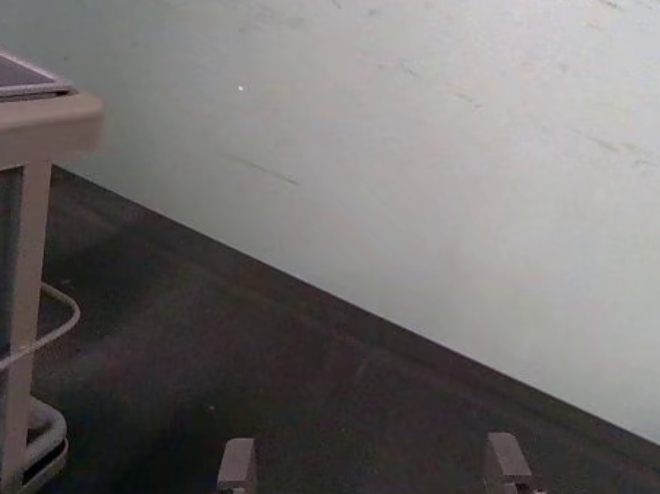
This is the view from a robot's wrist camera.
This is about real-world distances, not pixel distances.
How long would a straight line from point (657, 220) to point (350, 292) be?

0.381 meters

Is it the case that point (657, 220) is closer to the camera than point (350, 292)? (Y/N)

Y

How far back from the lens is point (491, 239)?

0.698 meters

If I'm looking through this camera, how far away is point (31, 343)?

0.199 meters

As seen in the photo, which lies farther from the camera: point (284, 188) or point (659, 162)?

point (284, 188)

